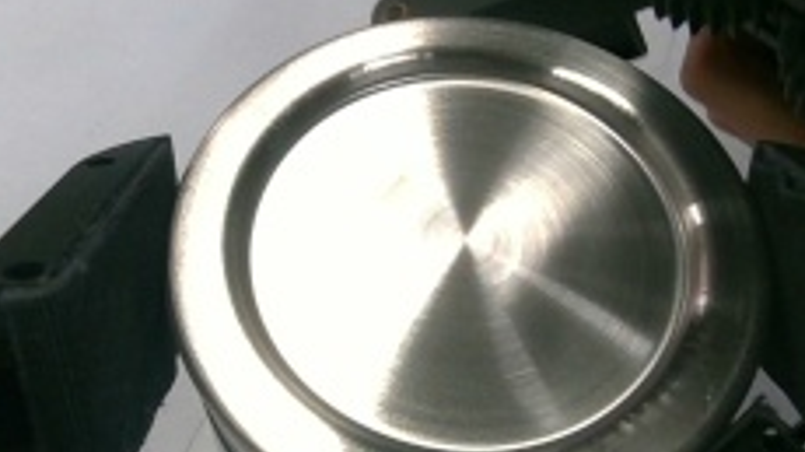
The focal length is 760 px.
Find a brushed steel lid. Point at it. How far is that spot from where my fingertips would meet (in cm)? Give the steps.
Where the fingertips would meet: pixel (446, 226), depth ~ 10.8 cm
Brushed steel lid: pixel (467, 268), depth ~ 8.8 cm
Forward = object depth - fingertip depth = 8.8 - 10.8 = -2.0 cm
Right of the fingertips ~ 0.2 cm
Down from the fingertips ~ 0.6 cm
Distance = sqrt(forward**2 + right**2 + down**2) = sqrt((-2.0)**2 + 0.2**2 + 0.6**2) = 2.1 cm
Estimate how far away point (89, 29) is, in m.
0.286
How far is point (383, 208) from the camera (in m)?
0.092
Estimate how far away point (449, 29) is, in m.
0.101
